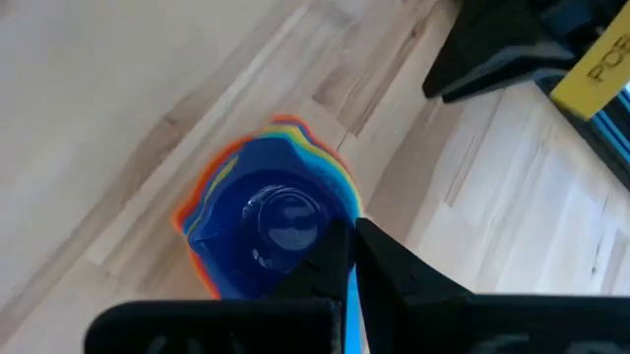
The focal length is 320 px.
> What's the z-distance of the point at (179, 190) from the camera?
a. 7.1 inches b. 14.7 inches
a.
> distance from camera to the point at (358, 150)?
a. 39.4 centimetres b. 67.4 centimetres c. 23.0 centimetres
c.
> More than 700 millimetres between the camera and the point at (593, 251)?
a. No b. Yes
a.
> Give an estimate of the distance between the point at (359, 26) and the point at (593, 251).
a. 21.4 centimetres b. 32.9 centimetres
b.
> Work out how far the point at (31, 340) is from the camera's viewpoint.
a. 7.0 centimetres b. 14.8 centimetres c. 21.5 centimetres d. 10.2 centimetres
b.
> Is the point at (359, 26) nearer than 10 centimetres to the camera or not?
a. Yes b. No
b.
